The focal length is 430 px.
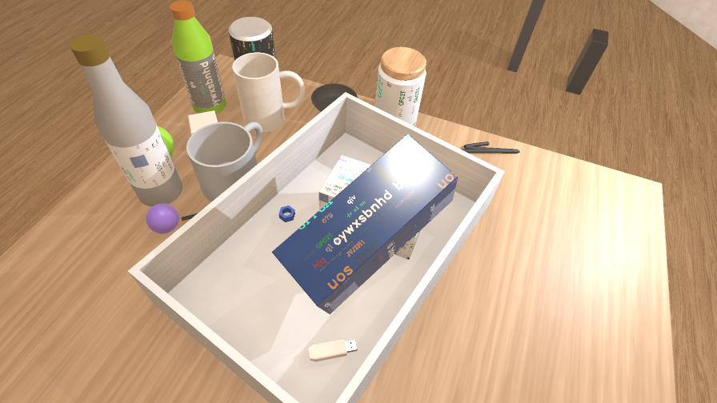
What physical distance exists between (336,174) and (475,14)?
2153 mm

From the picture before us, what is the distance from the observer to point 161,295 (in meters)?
0.43

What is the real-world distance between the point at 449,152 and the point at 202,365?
400 millimetres

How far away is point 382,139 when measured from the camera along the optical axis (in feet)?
2.12

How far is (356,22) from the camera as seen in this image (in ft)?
7.27

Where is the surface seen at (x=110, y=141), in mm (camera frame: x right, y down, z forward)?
(-286, -69, 491)

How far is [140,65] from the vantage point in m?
1.91

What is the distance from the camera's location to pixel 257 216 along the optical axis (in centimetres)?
58.2

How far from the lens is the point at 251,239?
558 mm

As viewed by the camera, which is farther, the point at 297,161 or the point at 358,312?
the point at 297,161

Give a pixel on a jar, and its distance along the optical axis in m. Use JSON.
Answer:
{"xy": [401, 83], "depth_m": 0.618}

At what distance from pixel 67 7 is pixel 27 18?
18.7cm

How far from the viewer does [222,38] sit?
2.07 m

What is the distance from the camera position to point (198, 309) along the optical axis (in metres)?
0.50

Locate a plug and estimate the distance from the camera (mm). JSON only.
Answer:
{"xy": [331, 349], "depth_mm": 465}

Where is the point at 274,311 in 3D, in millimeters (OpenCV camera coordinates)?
(-98, 129, 499)

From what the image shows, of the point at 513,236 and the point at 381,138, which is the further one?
the point at 381,138

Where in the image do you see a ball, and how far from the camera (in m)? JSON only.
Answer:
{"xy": [162, 218], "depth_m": 0.534}

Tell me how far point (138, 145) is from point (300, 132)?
199mm

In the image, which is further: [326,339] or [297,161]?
[297,161]
